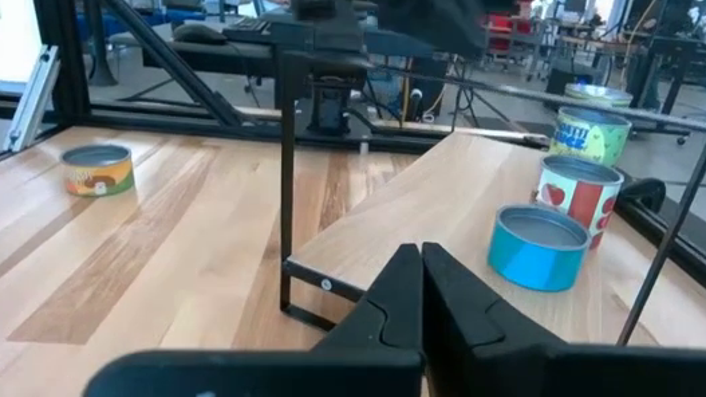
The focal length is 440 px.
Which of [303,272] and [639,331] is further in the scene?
[639,331]

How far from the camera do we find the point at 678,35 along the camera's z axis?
361.0cm

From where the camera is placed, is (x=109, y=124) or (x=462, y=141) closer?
(x=462, y=141)

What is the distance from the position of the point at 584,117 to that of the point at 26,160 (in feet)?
2.01

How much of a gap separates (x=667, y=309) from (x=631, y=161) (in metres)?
3.68

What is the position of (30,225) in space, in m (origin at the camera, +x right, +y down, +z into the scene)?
(-0.286, 0.024, 0.394)

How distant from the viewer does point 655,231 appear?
1.486 ft

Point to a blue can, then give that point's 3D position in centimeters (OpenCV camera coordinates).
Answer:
(537,247), at (12.0, 3.2, 27.4)

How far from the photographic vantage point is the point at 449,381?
0.07 metres

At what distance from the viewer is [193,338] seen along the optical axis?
11.28 inches

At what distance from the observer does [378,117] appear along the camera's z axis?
72.0 centimetres

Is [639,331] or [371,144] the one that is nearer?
[639,331]

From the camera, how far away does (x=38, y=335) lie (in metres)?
0.28

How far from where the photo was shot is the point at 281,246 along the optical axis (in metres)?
0.29

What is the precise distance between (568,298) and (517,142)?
47.3 centimetres

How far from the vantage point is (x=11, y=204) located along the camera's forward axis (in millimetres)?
425

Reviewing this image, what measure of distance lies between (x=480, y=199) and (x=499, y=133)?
1.213ft

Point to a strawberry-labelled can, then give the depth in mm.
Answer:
[576, 193], 324 mm

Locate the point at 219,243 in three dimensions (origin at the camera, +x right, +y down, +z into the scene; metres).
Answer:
(-0.119, 0.040, 0.394)
